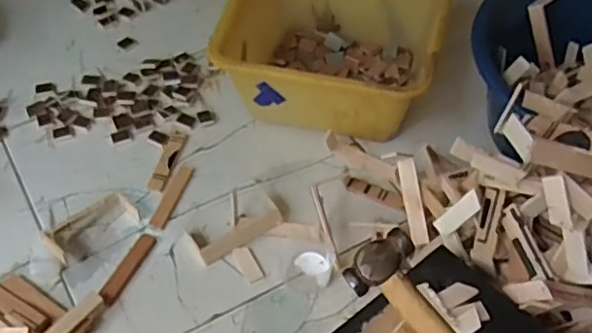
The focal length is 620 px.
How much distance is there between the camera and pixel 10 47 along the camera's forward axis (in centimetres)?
94.1

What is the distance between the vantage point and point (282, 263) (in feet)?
2.275

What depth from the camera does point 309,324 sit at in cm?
64.4

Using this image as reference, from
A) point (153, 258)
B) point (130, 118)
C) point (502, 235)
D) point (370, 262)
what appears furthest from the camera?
point (130, 118)

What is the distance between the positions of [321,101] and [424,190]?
0.566ft

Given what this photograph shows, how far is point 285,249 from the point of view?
703 millimetres

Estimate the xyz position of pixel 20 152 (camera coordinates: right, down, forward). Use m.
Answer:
(-0.347, -0.013, 0.811)

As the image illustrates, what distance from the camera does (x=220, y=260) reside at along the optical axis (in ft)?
2.299

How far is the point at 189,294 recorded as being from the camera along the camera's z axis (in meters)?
0.676

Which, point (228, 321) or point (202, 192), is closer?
point (228, 321)

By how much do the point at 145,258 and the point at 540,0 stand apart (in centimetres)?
58.7

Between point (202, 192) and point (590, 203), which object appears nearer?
point (590, 203)

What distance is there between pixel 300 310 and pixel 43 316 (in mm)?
273

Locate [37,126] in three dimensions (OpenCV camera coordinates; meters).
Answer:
(-0.335, -0.048, 0.836)

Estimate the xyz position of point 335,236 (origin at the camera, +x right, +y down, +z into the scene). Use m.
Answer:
(0.046, 0.083, 0.714)

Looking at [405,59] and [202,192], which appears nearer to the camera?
[202,192]

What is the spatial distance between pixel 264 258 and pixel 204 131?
21.2 centimetres

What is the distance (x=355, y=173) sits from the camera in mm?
780

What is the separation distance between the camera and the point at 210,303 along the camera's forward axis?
2.198 feet

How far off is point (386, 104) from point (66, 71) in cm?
46.3

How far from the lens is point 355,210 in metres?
0.737

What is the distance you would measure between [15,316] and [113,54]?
0.412m

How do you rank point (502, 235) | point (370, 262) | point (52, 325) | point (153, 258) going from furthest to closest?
point (153, 258) > point (52, 325) > point (502, 235) > point (370, 262)
